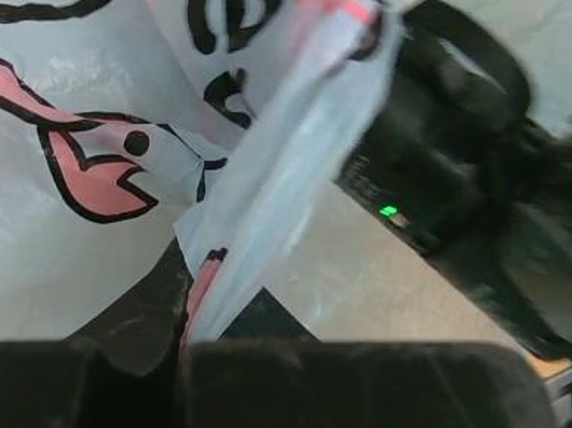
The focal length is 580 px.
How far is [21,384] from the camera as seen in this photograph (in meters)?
0.03

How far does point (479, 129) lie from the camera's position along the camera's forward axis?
150 millimetres

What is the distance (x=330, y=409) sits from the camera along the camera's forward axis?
0.03 meters

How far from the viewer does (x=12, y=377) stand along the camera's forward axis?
0.102 feet

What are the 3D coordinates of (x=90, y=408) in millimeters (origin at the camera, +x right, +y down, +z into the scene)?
(-13, 13, 38)

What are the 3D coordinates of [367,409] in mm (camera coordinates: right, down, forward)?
(4, 10, 32)

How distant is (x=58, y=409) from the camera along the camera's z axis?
32mm

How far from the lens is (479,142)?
150 mm

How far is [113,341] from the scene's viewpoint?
0.07 m

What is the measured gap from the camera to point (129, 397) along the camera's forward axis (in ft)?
0.14

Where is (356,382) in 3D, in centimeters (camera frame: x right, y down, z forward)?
(0.4, 0.9, 3.3)

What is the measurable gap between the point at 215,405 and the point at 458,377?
1.4 cm

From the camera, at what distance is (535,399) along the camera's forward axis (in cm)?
3.3
